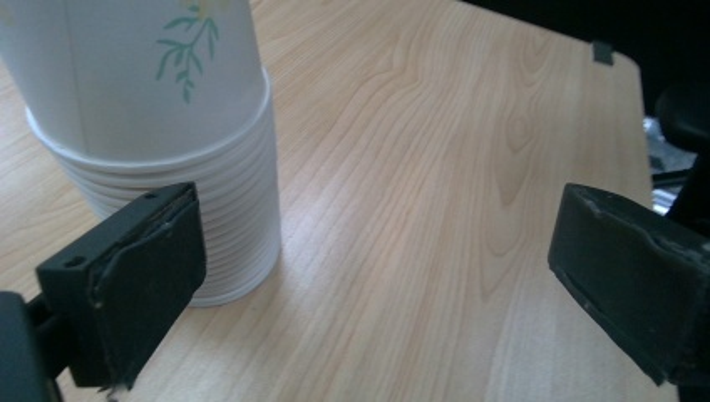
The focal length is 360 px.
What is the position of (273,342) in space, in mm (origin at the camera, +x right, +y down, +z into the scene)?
(-38, 66, 169)

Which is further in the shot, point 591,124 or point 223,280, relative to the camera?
point 591,124

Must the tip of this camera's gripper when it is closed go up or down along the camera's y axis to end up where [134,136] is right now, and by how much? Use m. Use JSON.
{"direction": "up", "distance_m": 0.019}

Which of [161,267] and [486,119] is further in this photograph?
[486,119]

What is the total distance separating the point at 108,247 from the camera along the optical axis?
0.204ft

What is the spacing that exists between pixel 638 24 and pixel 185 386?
566mm

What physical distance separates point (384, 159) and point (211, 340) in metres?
0.153

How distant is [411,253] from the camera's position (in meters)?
0.209

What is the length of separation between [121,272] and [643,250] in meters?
0.095

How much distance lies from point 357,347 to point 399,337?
21mm

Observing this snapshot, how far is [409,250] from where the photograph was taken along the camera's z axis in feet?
0.689

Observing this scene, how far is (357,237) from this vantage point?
21.1 cm

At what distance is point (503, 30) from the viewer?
403 millimetres

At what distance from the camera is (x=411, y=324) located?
18.4 centimetres

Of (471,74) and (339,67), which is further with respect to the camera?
(471,74)

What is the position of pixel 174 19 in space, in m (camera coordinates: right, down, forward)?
(-0.040, -0.040, 0.080)

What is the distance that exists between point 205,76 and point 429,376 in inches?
6.13

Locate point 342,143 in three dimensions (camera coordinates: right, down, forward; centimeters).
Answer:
(-0.9, -4.1, 25.7)

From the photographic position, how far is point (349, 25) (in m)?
0.362

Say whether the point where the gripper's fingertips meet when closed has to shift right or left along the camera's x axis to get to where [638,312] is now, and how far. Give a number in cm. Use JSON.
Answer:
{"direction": "right", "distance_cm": 4.4}

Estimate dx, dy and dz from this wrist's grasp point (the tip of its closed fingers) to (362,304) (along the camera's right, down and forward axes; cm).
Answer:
(-0.6, 5.1, 7.5)

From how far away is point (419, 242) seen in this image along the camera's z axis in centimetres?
21.5

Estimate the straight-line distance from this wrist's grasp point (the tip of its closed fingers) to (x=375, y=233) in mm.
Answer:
104

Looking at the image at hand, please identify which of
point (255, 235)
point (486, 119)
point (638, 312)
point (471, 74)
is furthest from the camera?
point (471, 74)

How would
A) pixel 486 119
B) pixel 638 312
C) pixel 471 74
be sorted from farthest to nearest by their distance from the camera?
pixel 471 74
pixel 486 119
pixel 638 312

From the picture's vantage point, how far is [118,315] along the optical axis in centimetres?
6.2

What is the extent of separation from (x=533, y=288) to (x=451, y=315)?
54mm
